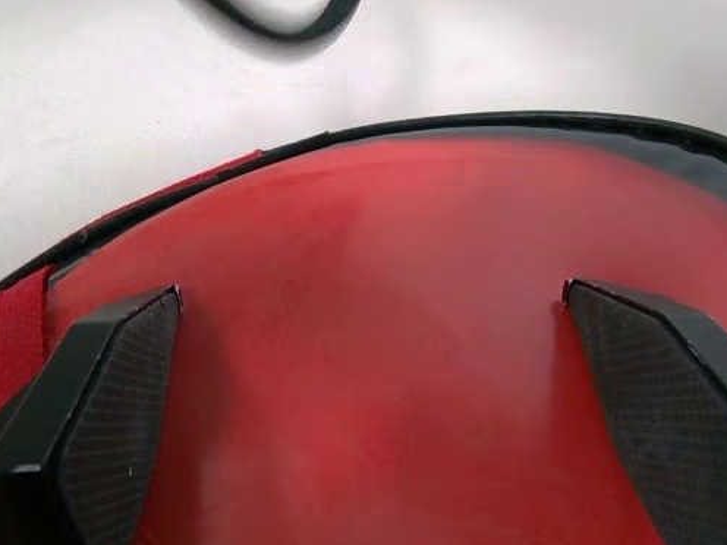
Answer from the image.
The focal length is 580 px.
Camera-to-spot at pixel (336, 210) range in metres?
0.11 meters
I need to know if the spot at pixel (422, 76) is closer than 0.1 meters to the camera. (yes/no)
No
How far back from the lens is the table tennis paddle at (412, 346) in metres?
0.10 meters
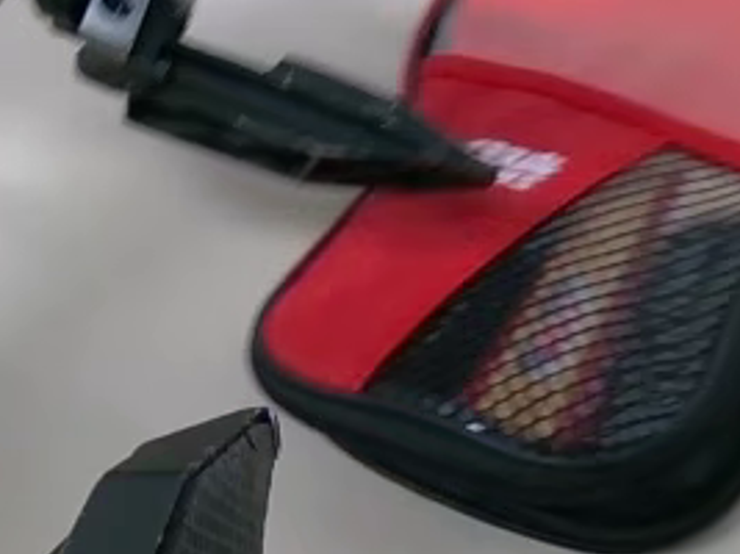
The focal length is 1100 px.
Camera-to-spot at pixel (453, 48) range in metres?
0.29 meters
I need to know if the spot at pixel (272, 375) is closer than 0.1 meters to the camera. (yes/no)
No
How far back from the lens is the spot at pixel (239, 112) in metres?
0.25 meters
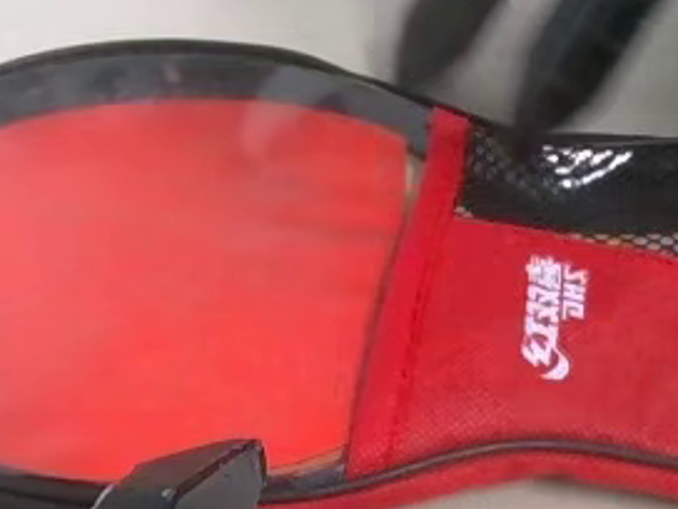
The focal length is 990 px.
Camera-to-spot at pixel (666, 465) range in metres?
0.21 meters
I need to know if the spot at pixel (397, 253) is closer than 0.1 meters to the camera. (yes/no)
No
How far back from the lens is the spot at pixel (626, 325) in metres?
0.24 meters
